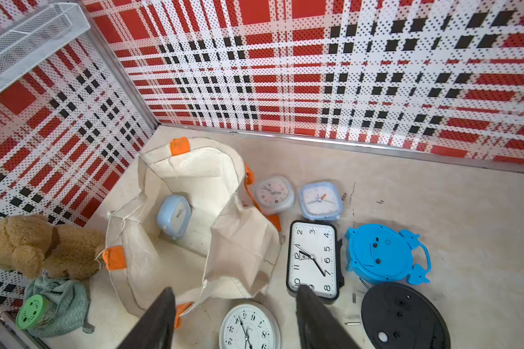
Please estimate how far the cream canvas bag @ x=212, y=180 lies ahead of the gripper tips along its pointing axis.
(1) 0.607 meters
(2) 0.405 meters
2
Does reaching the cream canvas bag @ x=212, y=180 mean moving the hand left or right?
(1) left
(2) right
1
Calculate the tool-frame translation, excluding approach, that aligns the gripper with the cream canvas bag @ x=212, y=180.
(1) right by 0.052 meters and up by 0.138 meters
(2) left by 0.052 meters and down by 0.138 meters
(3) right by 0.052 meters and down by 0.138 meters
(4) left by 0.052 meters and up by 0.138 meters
2
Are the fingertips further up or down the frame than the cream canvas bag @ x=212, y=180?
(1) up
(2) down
2
